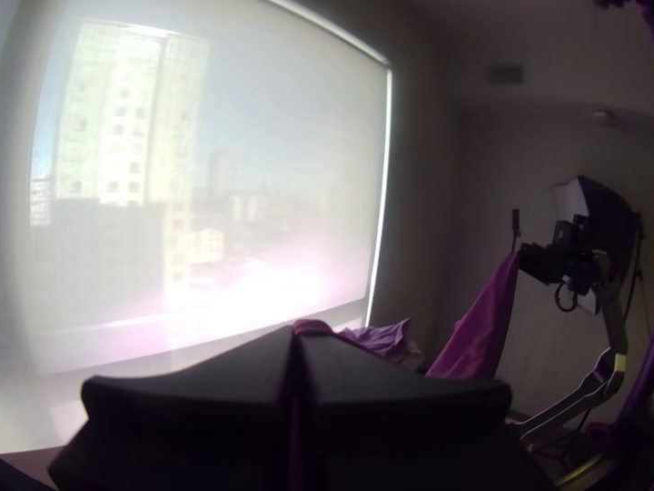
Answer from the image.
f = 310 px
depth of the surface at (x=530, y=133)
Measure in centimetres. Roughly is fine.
~162 cm.

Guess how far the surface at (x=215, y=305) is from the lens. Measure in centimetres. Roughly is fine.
~84 cm.

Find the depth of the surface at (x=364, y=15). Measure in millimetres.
~1160 mm.

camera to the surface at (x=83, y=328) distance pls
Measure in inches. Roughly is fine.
~22 in.

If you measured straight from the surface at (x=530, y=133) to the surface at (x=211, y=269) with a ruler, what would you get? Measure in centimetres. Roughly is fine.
~199 cm.

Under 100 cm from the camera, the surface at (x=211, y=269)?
Yep.

